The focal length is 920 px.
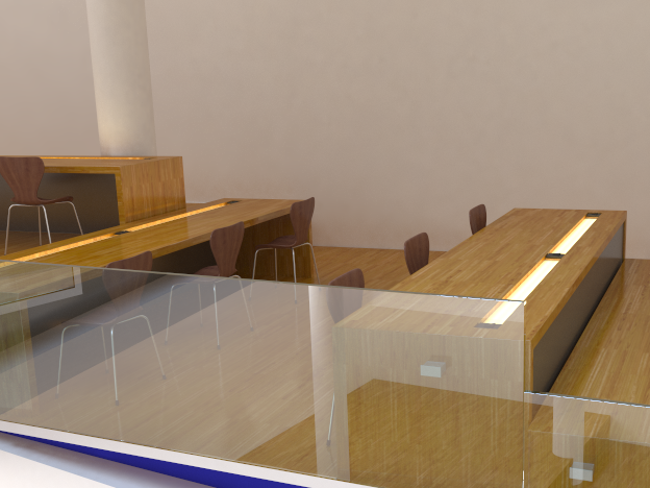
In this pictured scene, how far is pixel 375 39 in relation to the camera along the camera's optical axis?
8033mm

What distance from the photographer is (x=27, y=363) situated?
423 cm

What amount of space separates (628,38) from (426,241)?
3.28 m

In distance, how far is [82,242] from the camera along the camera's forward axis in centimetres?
567

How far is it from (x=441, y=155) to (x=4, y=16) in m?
4.73

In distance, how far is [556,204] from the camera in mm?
7643

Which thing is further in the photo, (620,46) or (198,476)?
(620,46)

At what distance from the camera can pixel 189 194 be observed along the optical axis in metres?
9.07

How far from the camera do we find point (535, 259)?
15.1 ft

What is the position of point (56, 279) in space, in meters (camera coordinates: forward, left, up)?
(4.05, 1.15, -0.16)

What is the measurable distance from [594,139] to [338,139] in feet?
7.39

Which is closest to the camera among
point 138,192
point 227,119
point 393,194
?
point 138,192

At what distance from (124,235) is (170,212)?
0.97 metres

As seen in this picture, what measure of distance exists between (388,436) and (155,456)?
1.13m

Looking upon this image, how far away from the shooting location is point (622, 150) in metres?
7.36

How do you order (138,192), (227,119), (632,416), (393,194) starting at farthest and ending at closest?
(227,119) > (393,194) > (138,192) > (632,416)

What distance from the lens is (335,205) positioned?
8461 millimetres

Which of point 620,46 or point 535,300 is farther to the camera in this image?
point 620,46

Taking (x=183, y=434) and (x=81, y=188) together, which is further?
(x=81, y=188)

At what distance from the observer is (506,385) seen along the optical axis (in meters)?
3.14

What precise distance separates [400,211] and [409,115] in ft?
2.77

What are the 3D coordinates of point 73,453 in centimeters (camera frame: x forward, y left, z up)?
(436, 118, -98)

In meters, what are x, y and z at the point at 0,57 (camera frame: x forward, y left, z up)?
(9.67, 3.27, 1.87)
